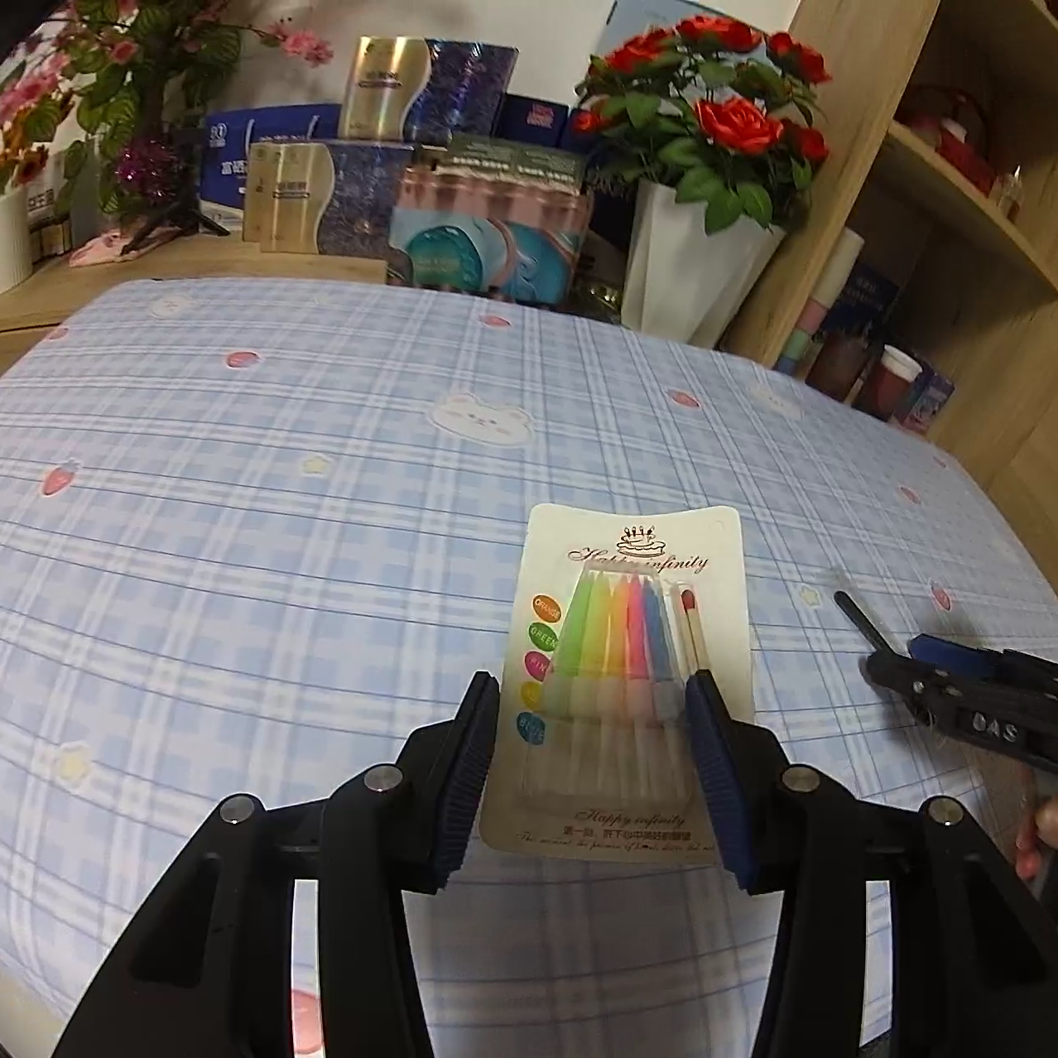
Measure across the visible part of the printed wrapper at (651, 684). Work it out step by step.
True size ≈ 6.9 cm
Edges: (505, 662), (752, 700)
Size in the image = √((752 - 505)² + (700 - 662)²) = 250 px
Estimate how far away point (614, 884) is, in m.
0.15
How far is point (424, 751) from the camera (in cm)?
8.3
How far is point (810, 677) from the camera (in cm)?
23.8
